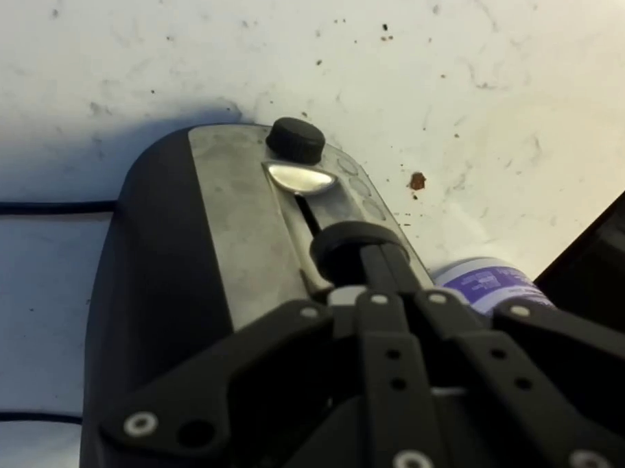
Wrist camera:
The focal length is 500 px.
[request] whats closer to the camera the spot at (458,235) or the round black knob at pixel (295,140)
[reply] the round black knob at pixel (295,140)
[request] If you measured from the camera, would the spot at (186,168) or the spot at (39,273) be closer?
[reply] the spot at (186,168)
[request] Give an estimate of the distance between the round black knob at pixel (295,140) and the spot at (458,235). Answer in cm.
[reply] 18.7 cm
